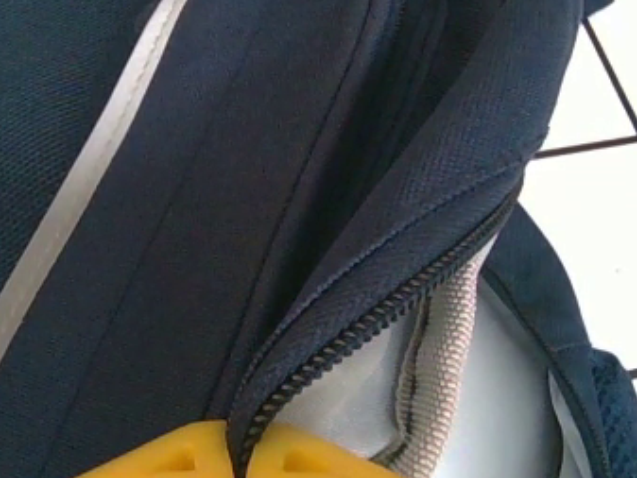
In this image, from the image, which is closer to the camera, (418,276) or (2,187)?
(418,276)

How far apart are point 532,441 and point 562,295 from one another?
0.183ft

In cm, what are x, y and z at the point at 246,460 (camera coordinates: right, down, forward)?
(-0.8, 2.4, 8.1)

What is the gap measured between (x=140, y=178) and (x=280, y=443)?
107 mm

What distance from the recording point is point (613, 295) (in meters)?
0.326

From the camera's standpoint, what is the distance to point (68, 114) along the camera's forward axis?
0.658 feet

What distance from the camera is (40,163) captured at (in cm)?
19.5

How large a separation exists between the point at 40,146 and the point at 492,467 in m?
0.198

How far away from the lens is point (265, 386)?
0.279 ft

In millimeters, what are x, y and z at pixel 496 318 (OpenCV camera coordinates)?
(69, 31, 308)

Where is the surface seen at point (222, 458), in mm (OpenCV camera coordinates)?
(-11, 24, 82)

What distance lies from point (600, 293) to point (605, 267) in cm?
1.3

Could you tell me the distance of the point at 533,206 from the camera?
1.107 feet

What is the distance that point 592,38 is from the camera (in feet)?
1.235

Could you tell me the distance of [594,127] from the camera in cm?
35.7

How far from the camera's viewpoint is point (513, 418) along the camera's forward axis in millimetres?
296

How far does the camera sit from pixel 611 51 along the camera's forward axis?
37.5 centimetres

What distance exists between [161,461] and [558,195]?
29.0 centimetres

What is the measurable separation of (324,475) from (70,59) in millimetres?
167
